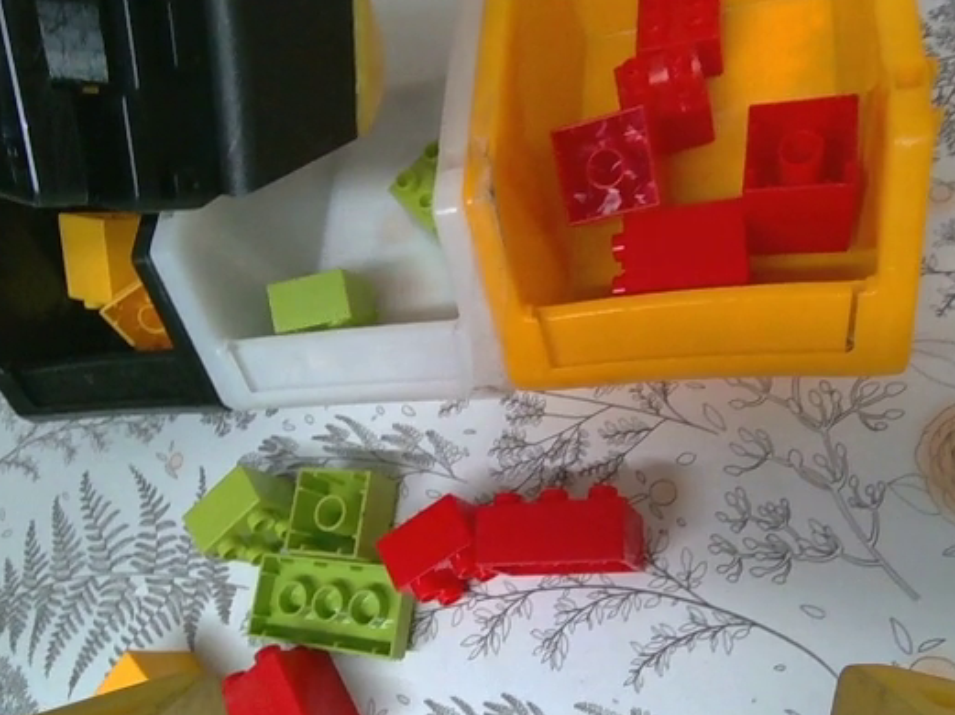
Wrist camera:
What's the horizontal direction, as seen in this image, that the black bin @ (x=39, y=340) should be moved to line up with the gripper? Right.
Left or right: which way does the long red brick @ (x=552, y=534) travel to reach the black bin @ (x=39, y=340) in this shot? Left.
Can you tell me whether the orange bin @ (x=701, y=330) is within 0.3 m of the gripper's fingertips in a straight line? Yes.
